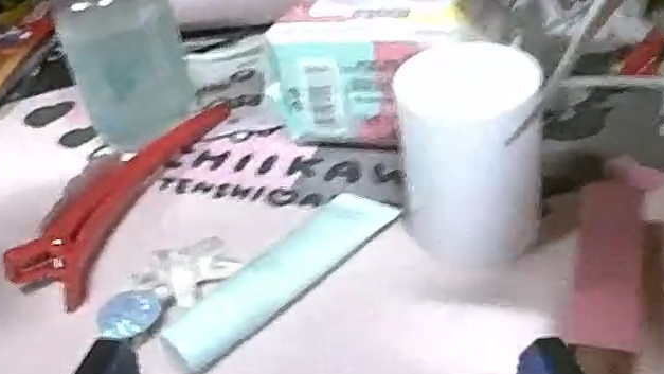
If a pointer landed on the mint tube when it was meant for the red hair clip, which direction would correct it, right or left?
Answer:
left
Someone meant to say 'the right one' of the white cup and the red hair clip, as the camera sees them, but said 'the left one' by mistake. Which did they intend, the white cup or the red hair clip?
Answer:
the white cup
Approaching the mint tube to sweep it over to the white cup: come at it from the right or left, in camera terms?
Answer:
left
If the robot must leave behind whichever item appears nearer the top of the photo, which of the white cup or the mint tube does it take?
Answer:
the mint tube
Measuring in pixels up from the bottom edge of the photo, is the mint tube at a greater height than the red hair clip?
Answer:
no
